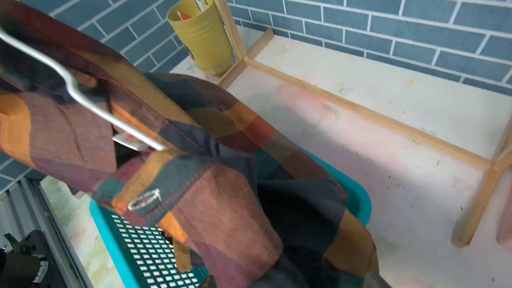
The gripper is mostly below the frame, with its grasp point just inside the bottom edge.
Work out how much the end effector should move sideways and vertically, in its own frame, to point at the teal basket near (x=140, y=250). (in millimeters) left by 209 millimeters; down by 142 millimeters
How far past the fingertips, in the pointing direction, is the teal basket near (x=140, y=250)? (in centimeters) approx. 15 centimeters
